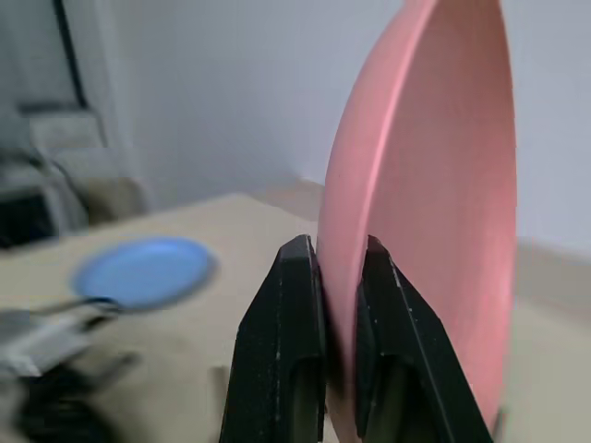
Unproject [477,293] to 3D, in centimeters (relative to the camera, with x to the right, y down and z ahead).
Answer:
(10.3, 3.9, 19.9)

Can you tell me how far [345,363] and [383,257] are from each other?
0.85 inches

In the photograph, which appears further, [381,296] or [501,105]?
[501,105]

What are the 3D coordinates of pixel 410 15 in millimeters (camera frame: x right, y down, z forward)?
(25, -43, 74)

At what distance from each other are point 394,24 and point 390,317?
61 mm

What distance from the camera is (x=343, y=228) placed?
69 mm

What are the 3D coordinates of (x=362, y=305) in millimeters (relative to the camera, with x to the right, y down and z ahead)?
(13, 15, 64)

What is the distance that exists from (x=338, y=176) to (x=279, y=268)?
0.070 ft

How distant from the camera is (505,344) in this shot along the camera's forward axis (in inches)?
7.91

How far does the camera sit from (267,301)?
66 mm

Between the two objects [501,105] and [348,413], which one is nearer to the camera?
[348,413]

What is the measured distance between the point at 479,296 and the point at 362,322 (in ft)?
0.544

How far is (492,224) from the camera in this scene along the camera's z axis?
0.660 feet

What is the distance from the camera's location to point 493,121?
0.576 feet

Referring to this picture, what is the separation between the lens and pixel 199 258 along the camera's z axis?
1.893ft

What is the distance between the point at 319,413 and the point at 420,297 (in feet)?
0.088

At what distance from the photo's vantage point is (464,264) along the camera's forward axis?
0.631 ft

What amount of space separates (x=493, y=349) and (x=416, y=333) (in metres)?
0.168

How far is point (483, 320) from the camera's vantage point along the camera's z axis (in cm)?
19.8

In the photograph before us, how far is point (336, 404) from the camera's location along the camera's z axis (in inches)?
2.77

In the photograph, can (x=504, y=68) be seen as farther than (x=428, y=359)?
Yes
